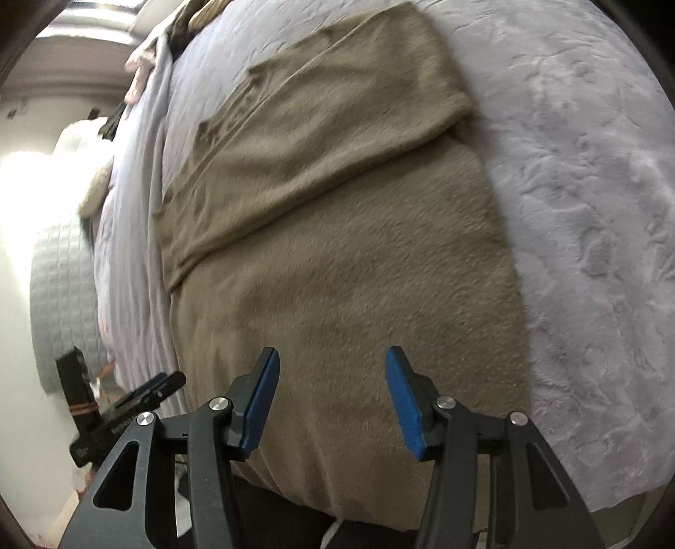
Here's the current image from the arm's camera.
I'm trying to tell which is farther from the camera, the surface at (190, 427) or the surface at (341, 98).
the surface at (341, 98)
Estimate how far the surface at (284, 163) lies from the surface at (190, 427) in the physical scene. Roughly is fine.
20 centimeters
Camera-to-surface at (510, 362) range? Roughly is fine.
11 centimeters
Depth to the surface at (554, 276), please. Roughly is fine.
10 centimeters
